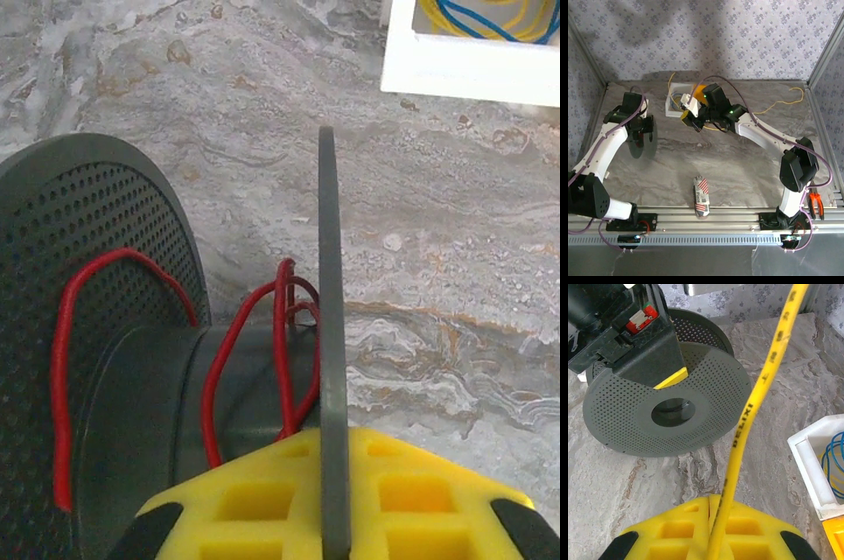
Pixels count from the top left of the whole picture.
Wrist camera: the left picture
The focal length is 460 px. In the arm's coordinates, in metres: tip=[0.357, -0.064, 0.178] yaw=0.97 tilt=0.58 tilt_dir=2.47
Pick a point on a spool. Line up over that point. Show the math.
Spool: at (17, 292)
Going straight down, the gripper lands at: (318, 382)
Gap right in the image ≈ -0.069 m
Gap up in the image ≈ 0.033 m
Image right, in the arm's axes = (cos(yaw), sin(yaw)) = (cos(0.97), sin(0.97)) = (0.565, 0.825)
Image up, in the arm's axes = (-sin(yaw), cos(yaw)) = (-0.825, 0.565)
Move = gap right × image right + gap up × image up = -0.069 × (0.565, 0.825) + 0.033 × (-0.825, 0.565) = (-0.066, -0.038) m
Goal = tip + move = (0.357, -0.064) + (-0.066, -0.038) = (0.291, -0.102) m
Length of the move = √((-0.066)² + (-0.038)²) = 0.076 m
Lined up to begin with (within 0.02 m)? 0.076 ≥ 0.02, so no
